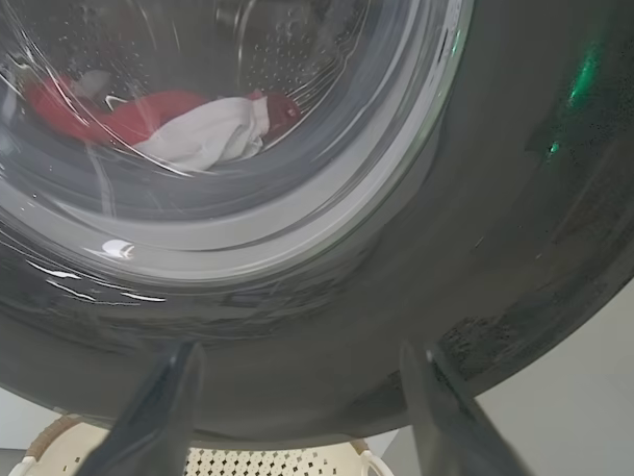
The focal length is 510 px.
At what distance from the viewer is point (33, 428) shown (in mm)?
463

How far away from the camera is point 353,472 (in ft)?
1.466

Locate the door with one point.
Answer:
(572, 167)

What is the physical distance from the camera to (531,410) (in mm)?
746

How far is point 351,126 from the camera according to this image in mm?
334

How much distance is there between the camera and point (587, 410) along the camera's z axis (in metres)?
0.781

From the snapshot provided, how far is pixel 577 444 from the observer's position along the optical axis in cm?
71.5

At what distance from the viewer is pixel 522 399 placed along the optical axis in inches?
30.08
